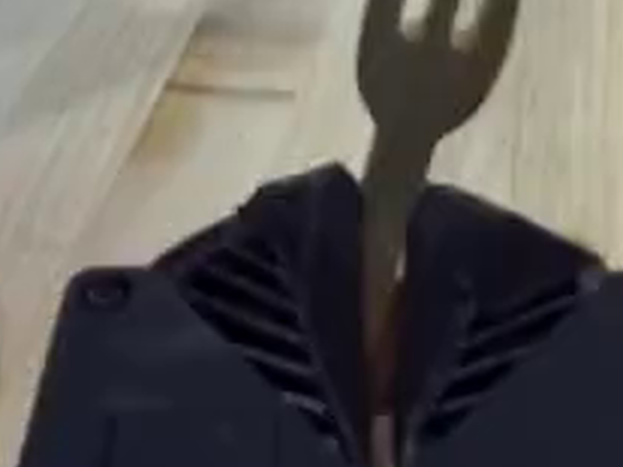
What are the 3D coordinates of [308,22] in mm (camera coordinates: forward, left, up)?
(398, 1, 77)

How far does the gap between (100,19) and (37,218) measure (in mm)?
98

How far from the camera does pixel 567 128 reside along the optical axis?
0.356 m

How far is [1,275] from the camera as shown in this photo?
0.327 m

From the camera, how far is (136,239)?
33.3cm

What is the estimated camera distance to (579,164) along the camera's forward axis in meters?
0.345

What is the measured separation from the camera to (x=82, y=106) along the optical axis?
0.373 m

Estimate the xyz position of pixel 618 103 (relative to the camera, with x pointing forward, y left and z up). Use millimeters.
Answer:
(362, -103, 43)

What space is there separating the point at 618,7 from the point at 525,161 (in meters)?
0.092

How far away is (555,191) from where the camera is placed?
0.338 meters

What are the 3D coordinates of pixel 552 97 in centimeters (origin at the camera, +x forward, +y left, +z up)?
(36.6, -8.2, 4.6)

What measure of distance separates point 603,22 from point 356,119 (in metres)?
0.103

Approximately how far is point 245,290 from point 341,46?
0.249 meters

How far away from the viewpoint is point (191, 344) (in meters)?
0.135

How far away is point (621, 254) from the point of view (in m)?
0.320

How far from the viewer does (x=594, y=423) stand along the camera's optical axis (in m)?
0.123

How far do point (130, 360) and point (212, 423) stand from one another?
0.049 ft
